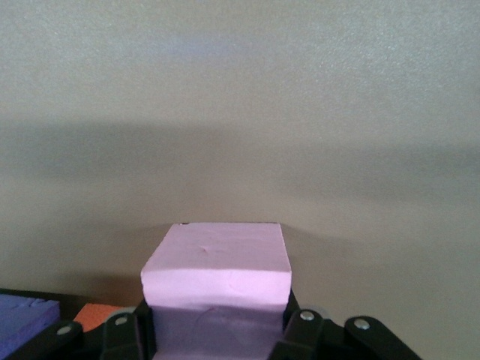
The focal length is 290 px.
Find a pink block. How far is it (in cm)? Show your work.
Pixel: (217, 279)
Opposite edges: (143, 292), (290, 290)
Apparent span = sqrt((290 - 143)^2 + (292 - 290)^2) = 147 px
Actual span: about 5.8 cm
Depth = focal length * actual span / apparent span = 290 * 5.8 / 147 = 11.4 cm
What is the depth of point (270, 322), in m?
0.12
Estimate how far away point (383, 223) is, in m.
0.17
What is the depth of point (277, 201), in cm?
16.9
